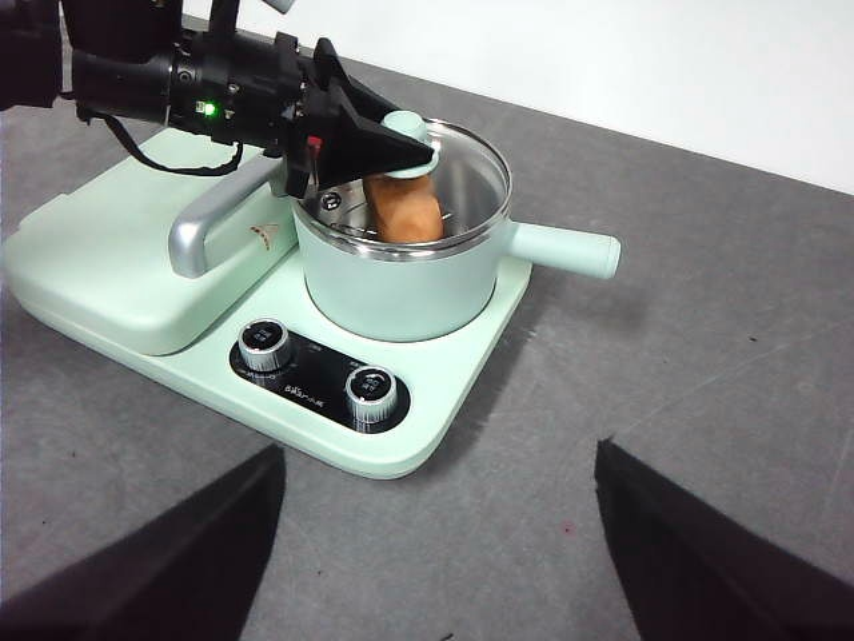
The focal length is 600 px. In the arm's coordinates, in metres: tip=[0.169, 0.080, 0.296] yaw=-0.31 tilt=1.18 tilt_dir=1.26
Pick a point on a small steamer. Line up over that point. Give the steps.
Small steamer: pixel (402, 286)
Where the gripper would land: below the image
Offset right in the image ≈ -0.024 m
Offset up in the image ≈ 0.232 m
Image right, in the arm's axes = (cos(yaw), sin(yaw)) = (cos(-0.31), sin(-0.31)) = (0.952, -0.305)
Image up, in the arm's axes = (-sin(yaw), cos(yaw)) = (0.305, 0.952)
Move = offset right × image right + offset up × image up = -0.024 × (0.952, -0.305) + 0.232 × (0.305, 0.952) = (0.048, 0.228) m
Goal = tip + move = (0.169, 0.080) + (0.048, 0.228) = (0.217, 0.308) m
Length of the move = √(0.048² + 0.228²) = 0.233 m
Lined up before moving (within 0.02 m)? 0.233 ≥ 0.02, so no
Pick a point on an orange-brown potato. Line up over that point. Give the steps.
Orange-brown potato: pixel (403, 208)
Where the gripper would land: below the image
Offset right in the image ≈ -0.025 m
Offset up in the image ≈ 0.288 m
Image right, in the arm's axes = (cos(yaw), sin(yaw)) = (cos(-0.31), sin(-0.31)) = (0.952, -0.305)
Image up, in the arm's axes = (-sin(yaw), cos(yaw)) = (0.305, 0.952)
Move = offset right × image right + offset up × image up = -0.025 × (0.952, -0.305) + 0.288 × (0.305, 0.952) = (0.064, 0.282) m
Goal = tip + move = (0.169, 0.080) + (0.064, 0.282) = (0.233, 0.362) m
Length of the move = √(0.064² + 0.282²) = 0.289 m
Lined up before moving (within 0.02 m)? 0.289 ≥ 0.02, so no
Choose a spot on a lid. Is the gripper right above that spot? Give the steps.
Lid: pixel (461, 160)
Where the gripper would land: below the image
Offset right in the image ≈ 0.016 m
Offset up in the image ≈ 0.343 m
Image right, in the arm's axes = (cos(yaw), sin(yaw)) = (cos(-0.31), sin(-0.31)) = (0.952, -0.305)
Image up, in the arm's axes = (-sin(yaw), cos(yaw)) = (0.305, 0.952)
Move = offset right × image right + offset up × image up = 0.016 × (0.952, -0.305) + 0.343 × (0.305, 0.952) = (0.120, 0.322) m
Goal = tip + move = (0.169, 0.080) + (0.120, 0.322) = (0.289, 0.402) m
Length of the move = √(0.120² + 0.322²) = 0.344 m
Lined up (within 0.02 m)? 0.344 ≥ 0.02, so no
